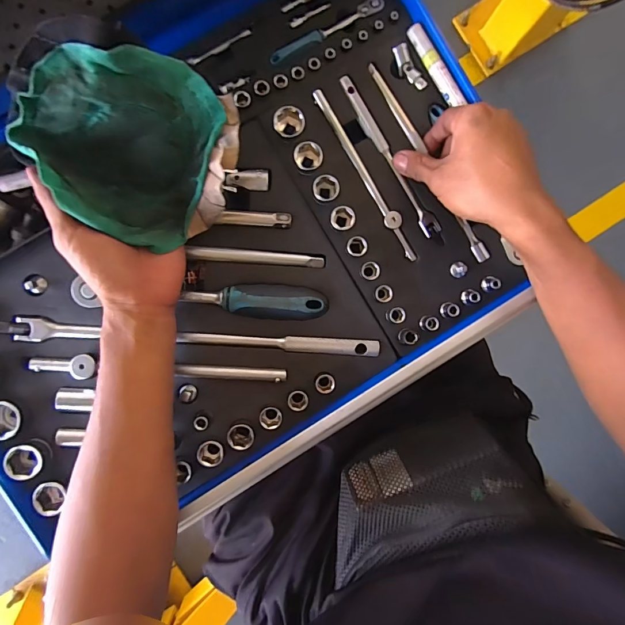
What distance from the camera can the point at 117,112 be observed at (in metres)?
0.281

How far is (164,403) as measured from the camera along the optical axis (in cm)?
32.6

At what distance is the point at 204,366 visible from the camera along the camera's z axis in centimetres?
37.2

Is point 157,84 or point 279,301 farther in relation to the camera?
point 279,301

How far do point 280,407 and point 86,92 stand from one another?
29.9cm

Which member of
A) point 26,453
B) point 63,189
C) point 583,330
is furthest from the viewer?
point 26,453

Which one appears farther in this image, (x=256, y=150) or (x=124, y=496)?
(x=256, y=150)

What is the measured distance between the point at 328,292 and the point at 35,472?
31.9 cm

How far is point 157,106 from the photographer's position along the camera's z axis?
0.288 metres

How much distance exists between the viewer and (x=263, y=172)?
0.371 metres

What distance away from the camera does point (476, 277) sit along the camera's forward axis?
39.1 cm

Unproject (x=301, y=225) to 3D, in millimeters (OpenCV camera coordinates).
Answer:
(-11, -87, 377)

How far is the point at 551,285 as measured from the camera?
12.36 inches

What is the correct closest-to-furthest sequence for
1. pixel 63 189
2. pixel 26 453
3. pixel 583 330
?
1. pixel 63 189
2. pixel 583 330
3. pixel 26 453

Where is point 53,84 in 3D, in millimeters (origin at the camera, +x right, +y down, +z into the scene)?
(-182, -159, 263)

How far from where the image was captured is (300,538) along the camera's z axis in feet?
1.306

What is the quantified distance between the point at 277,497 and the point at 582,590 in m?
0.277

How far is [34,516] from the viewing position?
0.345 m

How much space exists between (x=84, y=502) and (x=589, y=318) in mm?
418

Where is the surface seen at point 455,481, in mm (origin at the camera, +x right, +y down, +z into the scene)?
(136, 161, 357)

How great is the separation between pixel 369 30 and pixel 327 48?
1.85 inches

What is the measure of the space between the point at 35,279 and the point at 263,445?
0.888 ft
